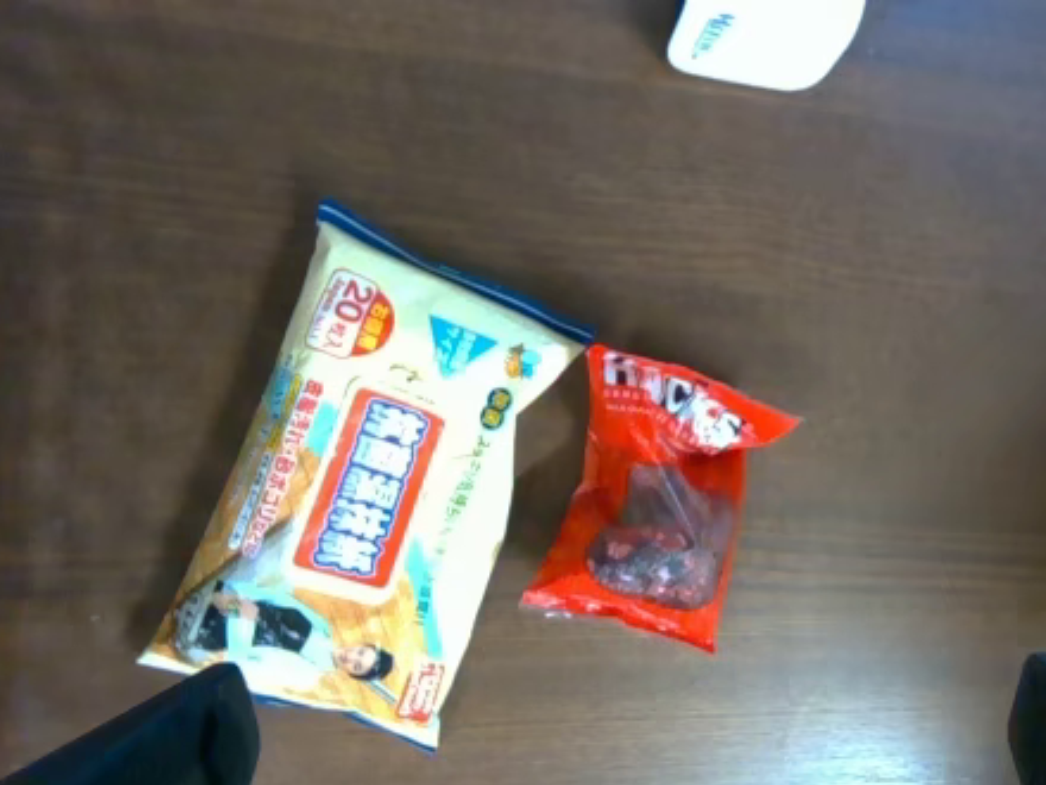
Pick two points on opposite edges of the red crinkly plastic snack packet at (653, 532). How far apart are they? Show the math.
Physical size: about 12.4 cm
Edges: (629, 624), (696, 374)
Size in the image = sqrt((696 - 629)^2 + (624 - 374)^2) = 259 px
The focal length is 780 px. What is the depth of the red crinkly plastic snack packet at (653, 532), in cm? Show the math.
Depth = focal length * physical size / size in the image = 780 * 12.4 / 259 = 37.3 cm
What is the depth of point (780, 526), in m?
0.431
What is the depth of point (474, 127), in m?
0.394
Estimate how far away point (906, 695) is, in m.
0.448
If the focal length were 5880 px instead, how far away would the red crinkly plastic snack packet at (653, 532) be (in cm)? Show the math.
Depth = focal length * physical size / size in the image = 5880 * 12.4 / 259 = 281.5 cm
